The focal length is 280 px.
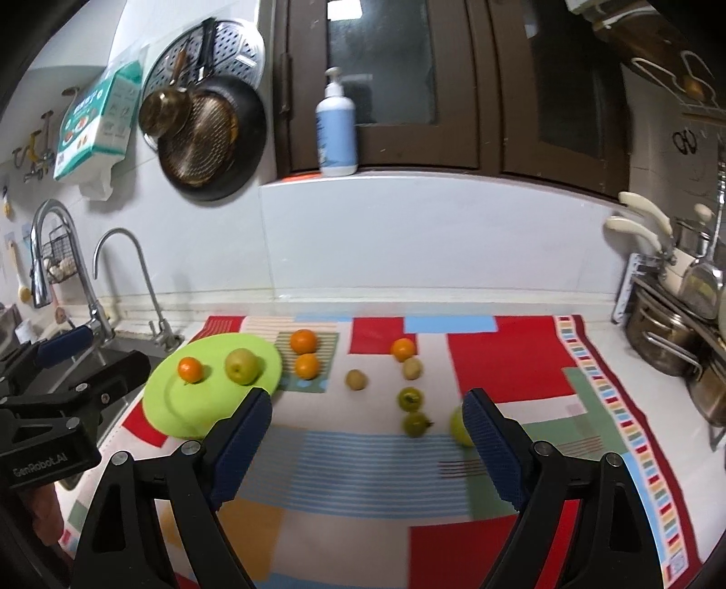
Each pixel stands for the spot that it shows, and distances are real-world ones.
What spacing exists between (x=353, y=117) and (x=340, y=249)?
222mm

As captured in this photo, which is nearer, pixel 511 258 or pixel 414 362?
pixel 414 362

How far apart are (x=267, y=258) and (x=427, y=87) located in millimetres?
421

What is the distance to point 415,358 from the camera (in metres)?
0.400

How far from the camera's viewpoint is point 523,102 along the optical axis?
34.2 centimetres

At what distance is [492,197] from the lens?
15.13 inches

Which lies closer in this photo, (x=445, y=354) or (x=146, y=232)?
(x=445, y=354)

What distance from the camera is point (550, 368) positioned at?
13.74 inches

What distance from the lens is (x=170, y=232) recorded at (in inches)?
17.39

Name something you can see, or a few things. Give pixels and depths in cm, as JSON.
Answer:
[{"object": "lime-green plate", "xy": [181, 407], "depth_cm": 30.0}, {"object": "patchwork mat", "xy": [507, 362], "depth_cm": 37.0}, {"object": "yellow-green pear", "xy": [242, 366], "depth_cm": 33.0}]

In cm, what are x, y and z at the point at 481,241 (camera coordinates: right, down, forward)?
(18.7, -11.5, 42.2)

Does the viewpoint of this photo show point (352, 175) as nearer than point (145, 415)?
No

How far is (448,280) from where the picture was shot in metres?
0.462

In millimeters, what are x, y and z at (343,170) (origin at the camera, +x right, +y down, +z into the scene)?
(-37, -220, 397)

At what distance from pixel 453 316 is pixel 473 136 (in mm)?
326

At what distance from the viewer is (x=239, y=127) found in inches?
12.37

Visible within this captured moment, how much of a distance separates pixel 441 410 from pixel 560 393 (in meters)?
0.176

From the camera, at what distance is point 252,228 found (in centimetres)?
43.6
